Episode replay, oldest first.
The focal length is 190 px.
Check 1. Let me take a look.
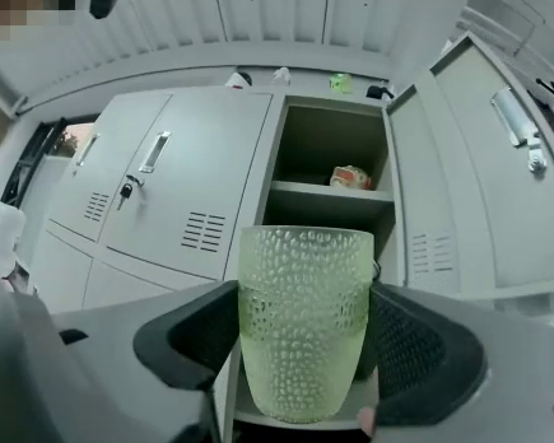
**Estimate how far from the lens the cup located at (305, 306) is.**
approx. 80 mm

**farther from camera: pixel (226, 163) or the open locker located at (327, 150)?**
the open locker located at (327, 150)

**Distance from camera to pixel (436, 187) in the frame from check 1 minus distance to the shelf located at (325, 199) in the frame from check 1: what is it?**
approx. -159 mm

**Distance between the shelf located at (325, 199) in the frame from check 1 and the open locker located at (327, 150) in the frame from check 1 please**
approx. 228 mm

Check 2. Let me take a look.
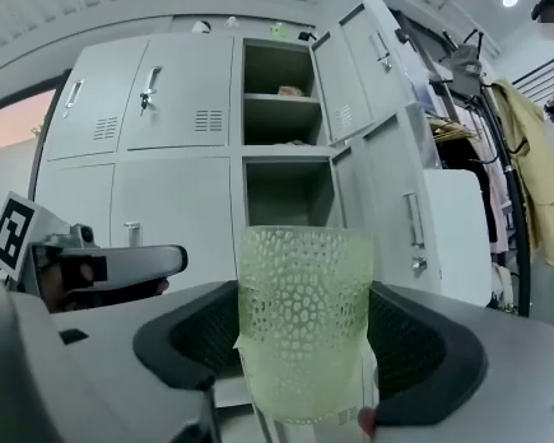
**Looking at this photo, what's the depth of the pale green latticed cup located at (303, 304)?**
approx. 81 mm

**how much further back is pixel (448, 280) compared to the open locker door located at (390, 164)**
approx. 88 mm

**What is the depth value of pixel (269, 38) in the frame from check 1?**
approx. 1045 mm

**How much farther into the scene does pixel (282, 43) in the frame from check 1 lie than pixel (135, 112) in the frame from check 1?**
approx. 604 mm

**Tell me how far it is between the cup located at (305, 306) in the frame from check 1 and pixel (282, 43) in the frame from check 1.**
approx. 1617 mm

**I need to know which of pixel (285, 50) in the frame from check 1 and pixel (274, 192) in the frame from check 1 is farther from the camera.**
pixel (285, 50) in the frame from check 1

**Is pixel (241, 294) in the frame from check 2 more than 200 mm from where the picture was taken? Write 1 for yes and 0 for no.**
0

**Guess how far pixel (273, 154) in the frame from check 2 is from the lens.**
approx. 469 mm

